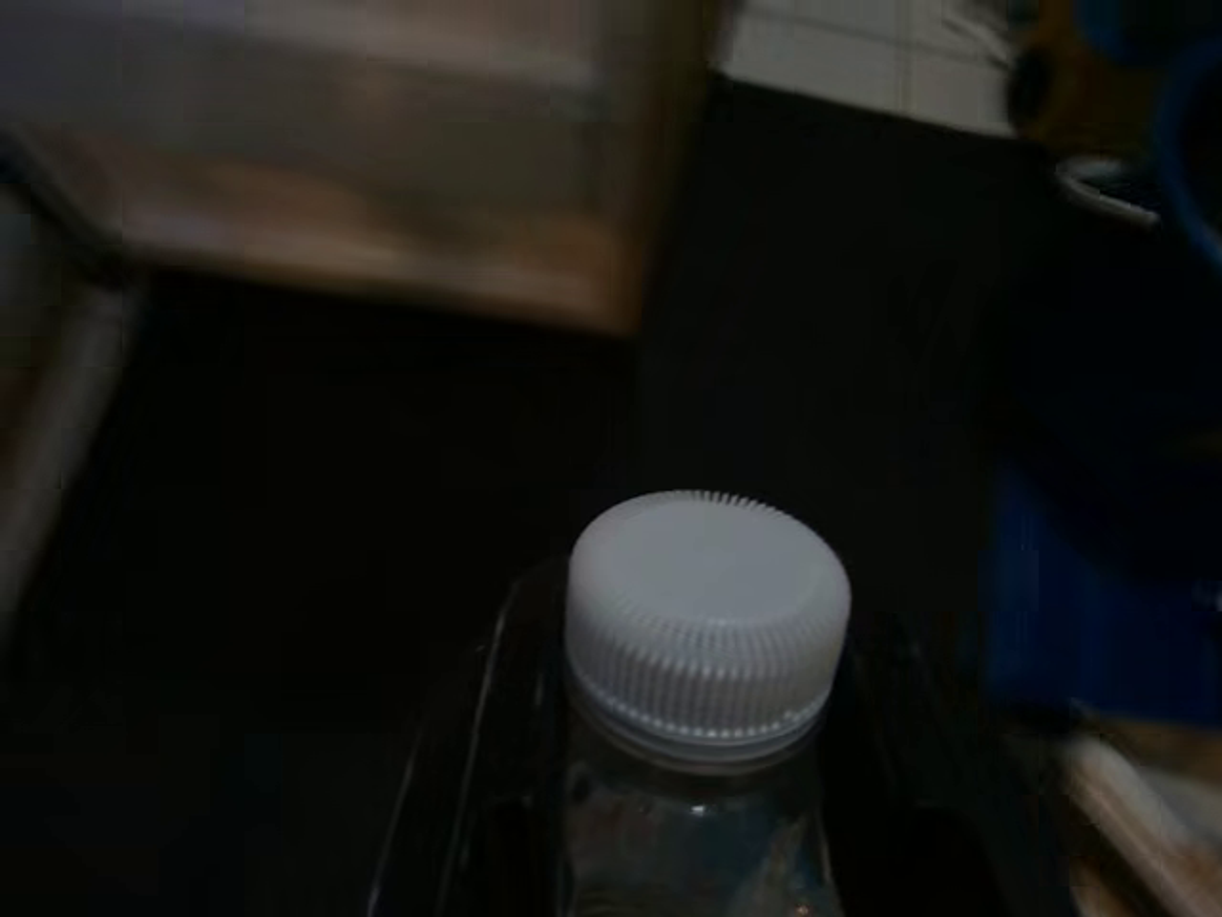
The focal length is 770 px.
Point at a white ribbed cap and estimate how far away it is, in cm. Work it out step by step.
Location: (707, 621)
Edges: (568, 611), (840, 646)
Size in the image = sqrt((840 - 568)^2 + (646 - 611)^2) = 274 px
Actual size ≈ 2.6 cm
Depth = focal length * actual size / size in the image = 770 * 2.6 / 274 = 7.3 cm
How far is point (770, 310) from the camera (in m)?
0.57
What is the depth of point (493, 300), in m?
0.53
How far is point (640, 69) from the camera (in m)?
0.31
